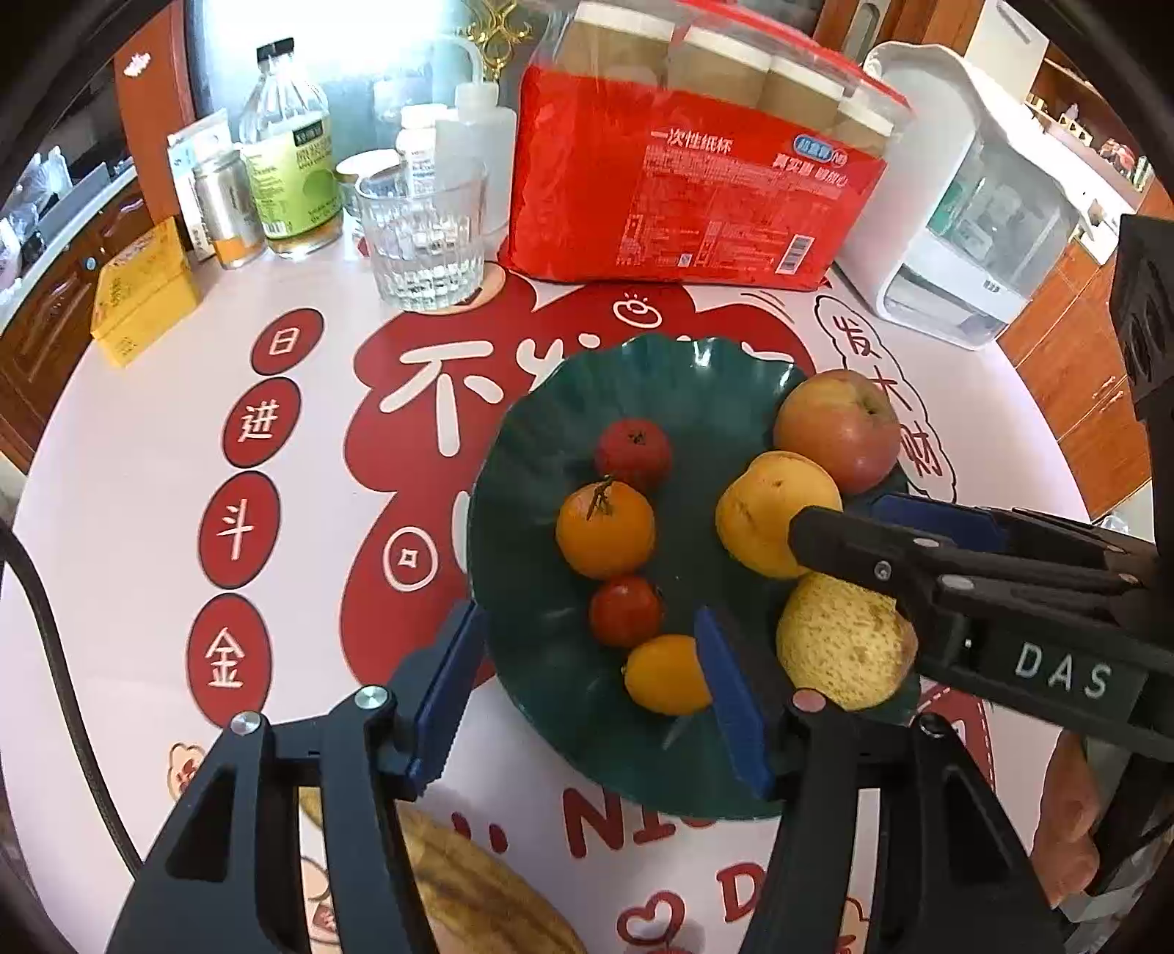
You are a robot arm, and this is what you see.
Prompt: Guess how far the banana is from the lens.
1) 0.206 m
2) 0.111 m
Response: 2

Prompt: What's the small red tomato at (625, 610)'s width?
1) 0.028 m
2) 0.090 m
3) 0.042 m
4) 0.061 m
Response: 1

